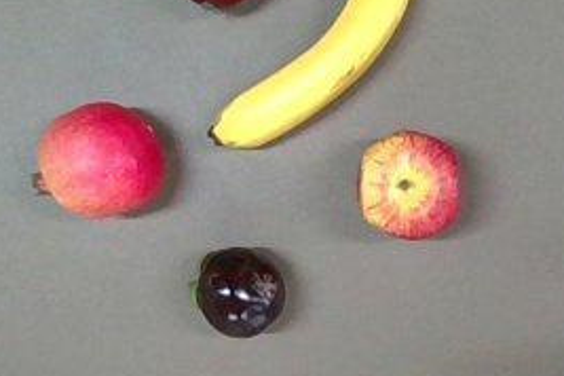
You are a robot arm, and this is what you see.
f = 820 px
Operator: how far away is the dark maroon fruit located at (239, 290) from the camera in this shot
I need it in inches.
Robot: The depth is 21.2 in.
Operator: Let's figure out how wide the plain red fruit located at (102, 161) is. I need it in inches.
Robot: About 3.1 in across.
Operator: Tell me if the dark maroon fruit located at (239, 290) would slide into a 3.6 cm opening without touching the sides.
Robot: no
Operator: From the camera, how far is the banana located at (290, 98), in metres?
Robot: The camera is 0.532 m from the banana located at (290, 98).
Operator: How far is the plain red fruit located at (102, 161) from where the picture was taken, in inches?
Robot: Maybe 20.3 in.
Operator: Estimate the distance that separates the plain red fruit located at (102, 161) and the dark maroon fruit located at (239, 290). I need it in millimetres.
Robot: Roughly 118 mm.
